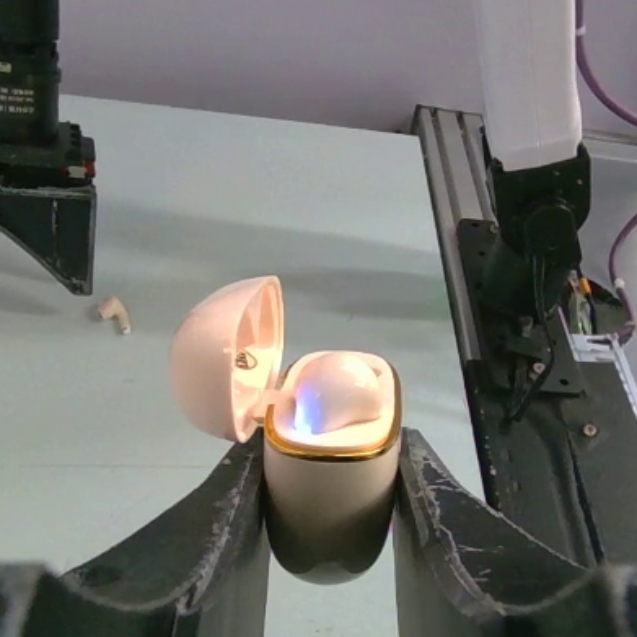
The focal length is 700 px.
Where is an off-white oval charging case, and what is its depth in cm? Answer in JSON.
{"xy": [328, 470], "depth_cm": 10.8}
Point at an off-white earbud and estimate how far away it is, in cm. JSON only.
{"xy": [338, 380], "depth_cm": 11.5}
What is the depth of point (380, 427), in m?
0.113
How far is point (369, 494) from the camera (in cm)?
11.2
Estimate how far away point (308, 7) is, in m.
0.698
